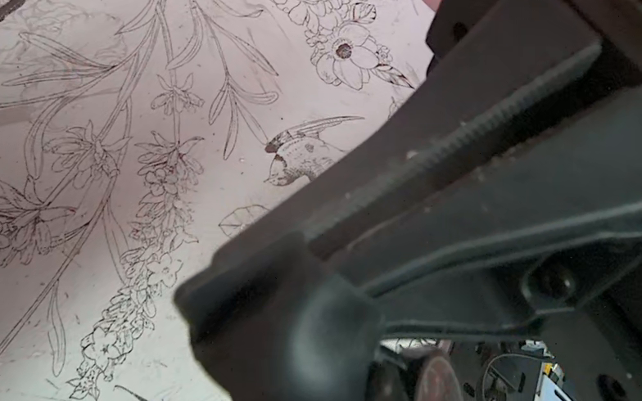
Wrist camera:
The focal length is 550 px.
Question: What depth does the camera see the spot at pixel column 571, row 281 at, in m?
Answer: 0.120 m

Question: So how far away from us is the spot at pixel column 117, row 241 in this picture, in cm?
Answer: 36.2 cm

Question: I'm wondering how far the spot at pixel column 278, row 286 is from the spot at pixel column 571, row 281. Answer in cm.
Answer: 6.8 cm

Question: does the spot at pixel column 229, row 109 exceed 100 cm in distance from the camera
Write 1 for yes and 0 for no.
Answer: 0

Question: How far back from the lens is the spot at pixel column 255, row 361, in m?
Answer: 0.086 m

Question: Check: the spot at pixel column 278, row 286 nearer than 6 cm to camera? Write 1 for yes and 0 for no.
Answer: 0

